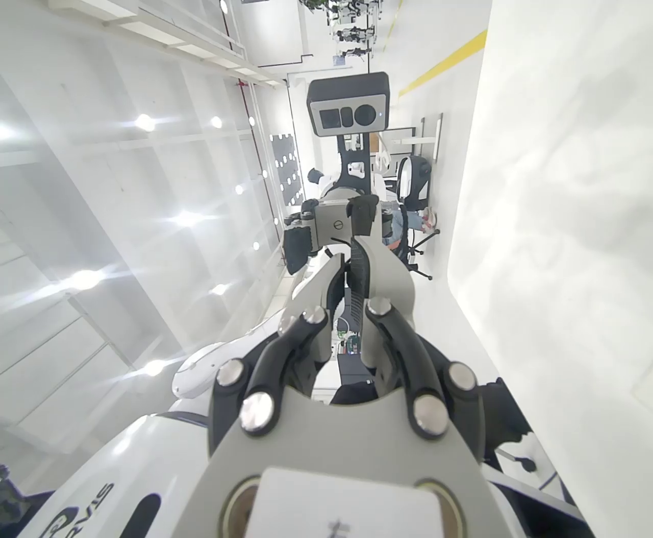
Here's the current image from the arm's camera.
point (205, 102) observed depth:
459.4 cm
camera proximity point (224, 12) vs point (461, 392):
point (461, 392)
depth reading for point (110, 495):
26.0 cm
point (597, 494) or point (255, 162) in front:
point (597, 494)
estimated depth of point (563, 206):
23.4 cm
point (255, 162) to point (110, 495) dist:
662.2 cm
